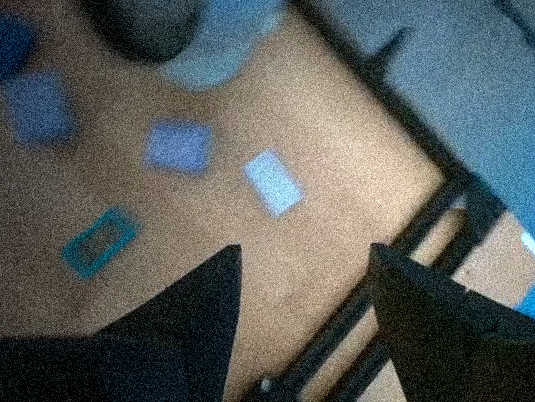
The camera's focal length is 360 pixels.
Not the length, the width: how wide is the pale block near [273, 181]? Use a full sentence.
The width across the pale block near [273, 181] works out to 1.5 inches.
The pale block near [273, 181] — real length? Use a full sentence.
The span of the pale block near [273, 181] along its longest direction is 2.5 inches.
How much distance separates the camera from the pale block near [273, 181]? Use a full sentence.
Looking through the camera, the pale block near [273, 181] is about 14.7 inches away.
